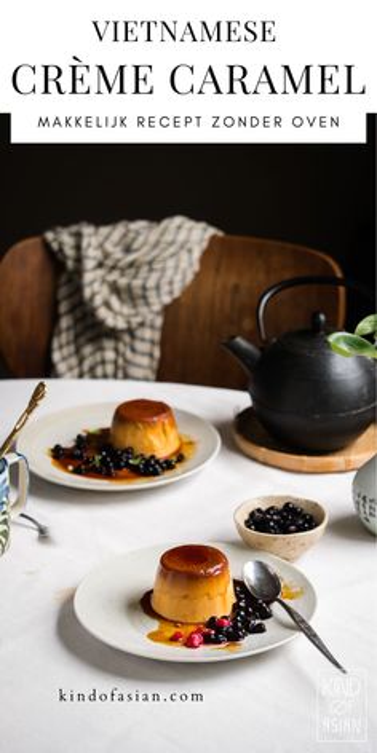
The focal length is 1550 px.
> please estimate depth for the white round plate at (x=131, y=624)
about 1.33 m
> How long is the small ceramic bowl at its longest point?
about 0.08 m
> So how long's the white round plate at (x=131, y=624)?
about 0.21 m
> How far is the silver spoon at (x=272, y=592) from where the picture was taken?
about 1.35 m
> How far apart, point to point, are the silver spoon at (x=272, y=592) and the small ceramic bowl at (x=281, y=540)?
about 0.09 m
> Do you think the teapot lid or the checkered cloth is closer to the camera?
the teapot lid
